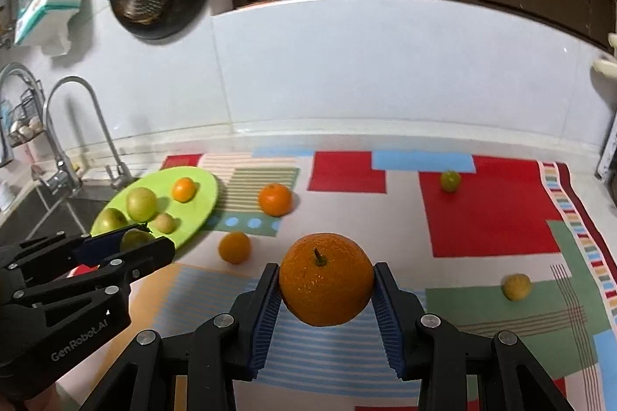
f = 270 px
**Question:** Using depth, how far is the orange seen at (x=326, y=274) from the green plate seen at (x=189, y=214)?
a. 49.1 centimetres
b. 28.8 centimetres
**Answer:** b

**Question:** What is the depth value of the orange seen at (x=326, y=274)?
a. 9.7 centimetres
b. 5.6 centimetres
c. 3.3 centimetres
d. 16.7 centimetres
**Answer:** a

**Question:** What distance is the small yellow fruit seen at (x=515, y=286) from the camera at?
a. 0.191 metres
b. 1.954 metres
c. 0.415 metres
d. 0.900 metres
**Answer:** a

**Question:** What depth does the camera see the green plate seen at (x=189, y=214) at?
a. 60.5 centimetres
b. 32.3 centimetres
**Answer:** b

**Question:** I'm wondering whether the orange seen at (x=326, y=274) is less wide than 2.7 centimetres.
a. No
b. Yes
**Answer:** a

